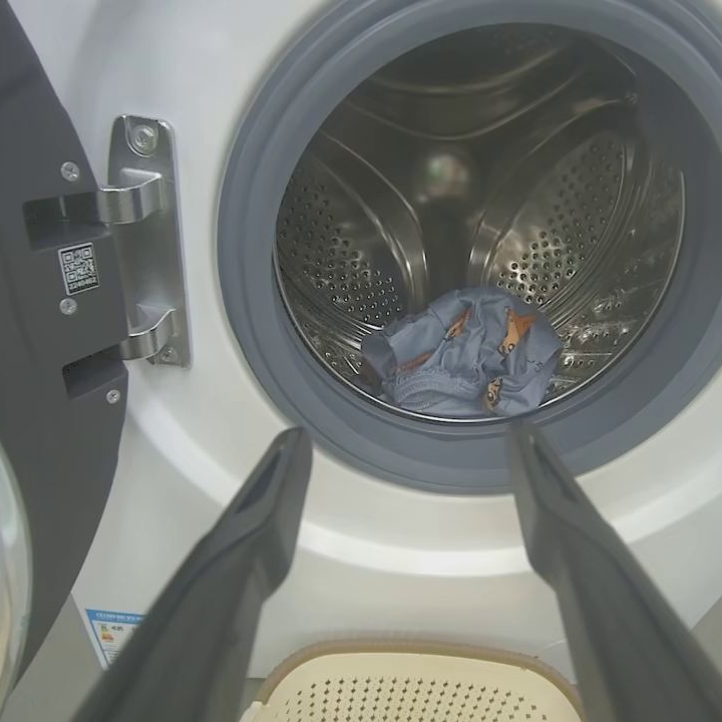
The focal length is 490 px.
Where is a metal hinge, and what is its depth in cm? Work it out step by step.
Pixel: (130, 204)
Edges: (112, 134), (130, 359)
Size in pixels = sqrt((130 - 112)**2 + (359 - 134)**2) = 226 px
Real size ~ 10.8 cm
Distance = focal length * real size / size in pixels = 490 * 10.8 / 226 = 23.4 cm
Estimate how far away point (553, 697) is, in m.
0.402
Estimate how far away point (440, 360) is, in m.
0.429
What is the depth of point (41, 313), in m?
0.188
